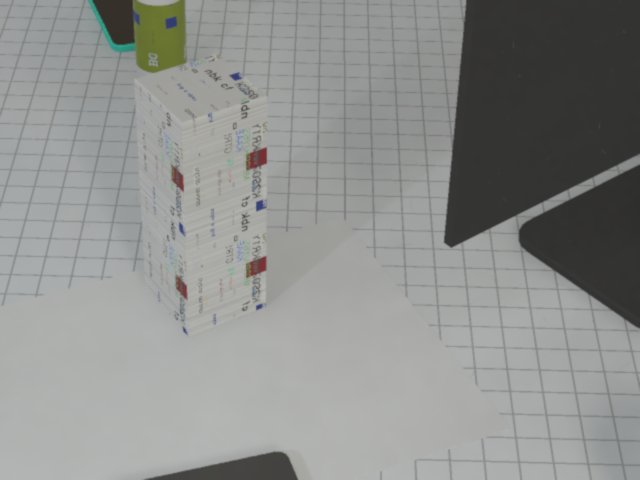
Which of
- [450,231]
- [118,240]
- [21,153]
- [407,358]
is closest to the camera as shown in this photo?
[450,231]

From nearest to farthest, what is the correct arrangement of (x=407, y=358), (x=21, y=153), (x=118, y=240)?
(x=407, y=358) < (x=118, y=240) < (x=21, y=153)

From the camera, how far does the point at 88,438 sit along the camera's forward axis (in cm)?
111.9

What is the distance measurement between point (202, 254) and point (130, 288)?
0.364 feet

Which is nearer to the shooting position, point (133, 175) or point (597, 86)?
point (597, 86)

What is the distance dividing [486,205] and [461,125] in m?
0.086

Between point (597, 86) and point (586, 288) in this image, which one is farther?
point (586, 288)

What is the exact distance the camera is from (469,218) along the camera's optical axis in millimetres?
1112

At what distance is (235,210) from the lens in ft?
3.818

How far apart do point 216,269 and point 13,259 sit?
0.198 metres

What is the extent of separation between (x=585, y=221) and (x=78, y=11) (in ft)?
1.953

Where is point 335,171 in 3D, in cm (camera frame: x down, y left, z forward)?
(-6.1, -1.4, 139.4)

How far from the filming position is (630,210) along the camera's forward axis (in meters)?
1.342

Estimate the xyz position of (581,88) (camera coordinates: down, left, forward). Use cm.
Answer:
(-10.9, -18.8, 112.2)

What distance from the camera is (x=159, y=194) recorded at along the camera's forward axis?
1165 millimetres

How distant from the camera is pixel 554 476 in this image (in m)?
1.102

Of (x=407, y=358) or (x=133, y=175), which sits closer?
(x=407, y=358)

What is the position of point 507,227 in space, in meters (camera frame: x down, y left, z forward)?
(-0.011, -0.160, 1.334)

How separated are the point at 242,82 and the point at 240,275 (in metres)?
0.158

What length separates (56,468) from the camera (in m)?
1.094

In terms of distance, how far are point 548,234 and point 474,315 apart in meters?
0.118

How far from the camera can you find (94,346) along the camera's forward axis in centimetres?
119.8

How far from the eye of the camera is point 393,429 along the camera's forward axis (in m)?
1.134
